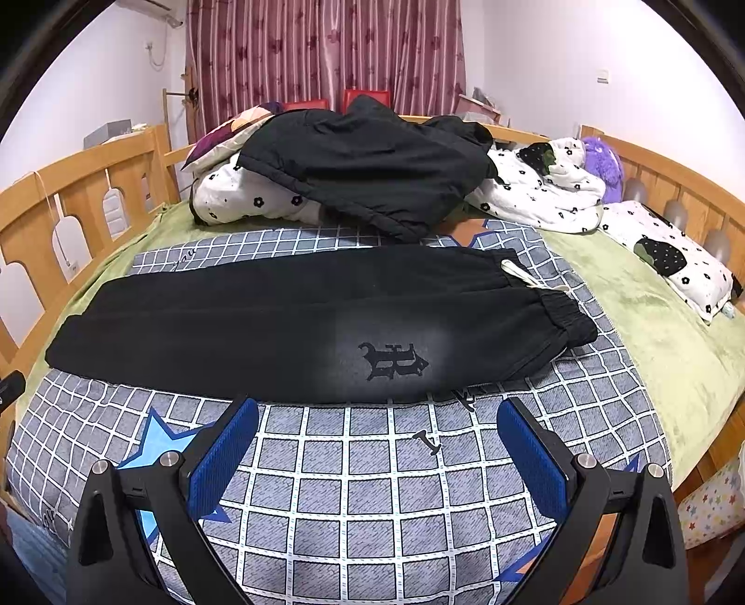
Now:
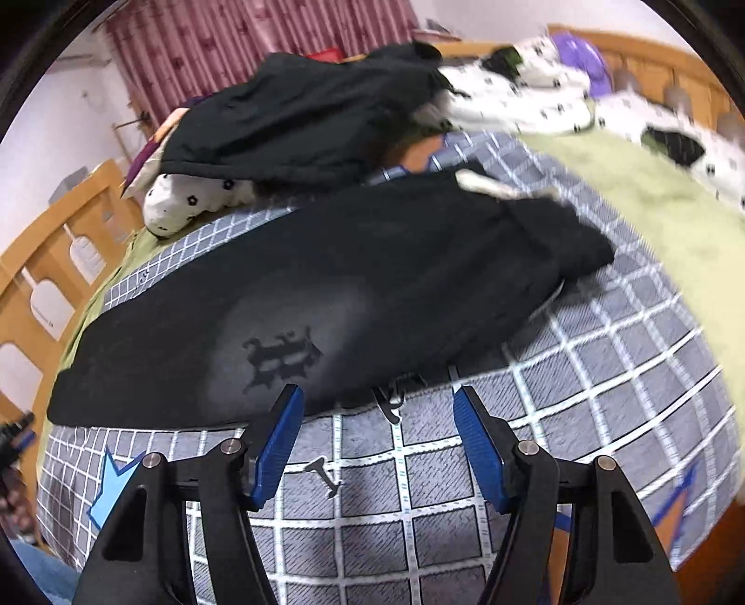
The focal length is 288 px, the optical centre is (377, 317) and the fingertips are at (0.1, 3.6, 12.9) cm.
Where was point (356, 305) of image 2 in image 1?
[443, 336]
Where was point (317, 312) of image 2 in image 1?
[415, 334]
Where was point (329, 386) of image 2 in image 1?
[439, 384]
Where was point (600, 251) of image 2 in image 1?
[591, 333]
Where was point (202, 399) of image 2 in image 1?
[320, 382]
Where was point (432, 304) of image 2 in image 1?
[492, 346]
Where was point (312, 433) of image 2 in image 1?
[414, 414]
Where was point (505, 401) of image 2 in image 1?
[530, 407]
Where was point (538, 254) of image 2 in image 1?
[555, 329]
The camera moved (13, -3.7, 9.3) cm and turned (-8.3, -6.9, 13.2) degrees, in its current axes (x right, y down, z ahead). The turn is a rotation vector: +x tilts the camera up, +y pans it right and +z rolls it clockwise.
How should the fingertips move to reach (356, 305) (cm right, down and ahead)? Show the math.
Same point in image 1: (443, 336)
Lens distortion: small
With the camera's turn undone = (443, 336) rotated by (8.3, 6.9, -13.2) degrees = (479, 274)
Disparity in x = 479 - 356 = 123 px
Pixels from centre = 479 - 377 = 102 px
Depth = (focal length × move right - pixels from centre × move ahead) / disparity = (288 × 13 - 102 × 9.3) / 123 = (3744 - 948.6) / 123 = 2795.4 / 123 = 22.7 cm
Right of the camera = (x - centre x) × depth / focal length = (356 - 377) × 22.7 / 288 = -1.7 cm
Down from the camera = (y - centre y) × depth / focal length = (305 - 317) × 22.7 / 288 = -0.9 cm
From the fingertips = (right, down, depth) - fingertips = (-1.7, -0.9, 22.7) - (0.1, 3.6, 12.9) = (-1.8, -4.5, 9.8) cm
Would the fingertips close on that exact spot? no
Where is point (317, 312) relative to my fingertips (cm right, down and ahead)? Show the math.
Same point in image 1: (415, 334)
Lens distortion: small
With the camera's turn undone = (415, 334) rotated by (8.3, 6.9, -13.2) degrees = (449, 279)
Disparity in x = 449 - 317 = 132 px
Pixels from centre = 449 - 377 = 72 px
Depth = (focal length × move right - pixels from centre × move ahead) / disparity = (288 × 13 - 72 × 9.3) / 132 = (3744 - 669.6) / 132 = 3074.4 / 132 = 23.3 cm
Right of the camera = (x - centre x) × depth / focal length = (317 - 377) × 23.3 / 288 = -4.9 cm
Down from the camera = (y - centre y) × depth / focal length = (312 - 317) × 23.3 / 288 = -0.4 cm
From the fingertips = (right, down, depth) - fingertips = (-4.9, -0.4, 23.3) - (0.1, 3.6, 12.9) = (-5.0, -4.0, 10.4) cm
Would the fingertips close on that exact spot? no
